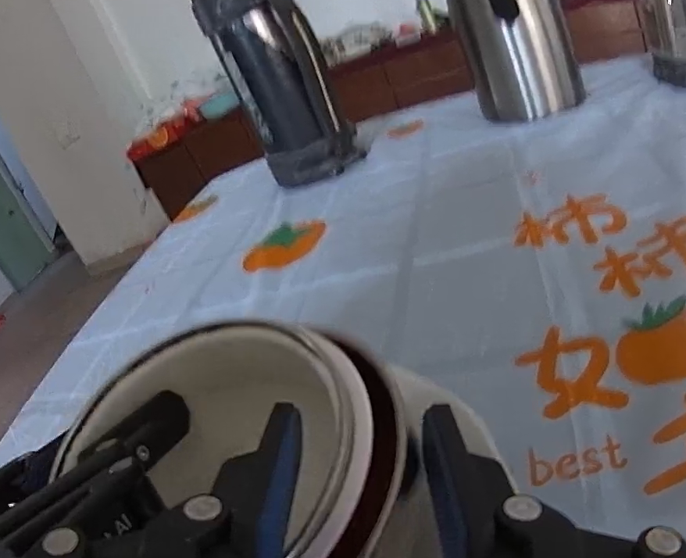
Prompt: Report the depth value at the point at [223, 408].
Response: 0.16m

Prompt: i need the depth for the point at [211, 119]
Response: 2.43m

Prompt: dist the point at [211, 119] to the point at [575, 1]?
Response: 1.94m

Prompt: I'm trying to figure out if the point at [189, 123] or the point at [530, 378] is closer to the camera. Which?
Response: the point at [530, 378]

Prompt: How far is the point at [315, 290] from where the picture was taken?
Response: 0.36m

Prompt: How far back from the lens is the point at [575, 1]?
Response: 1.75m

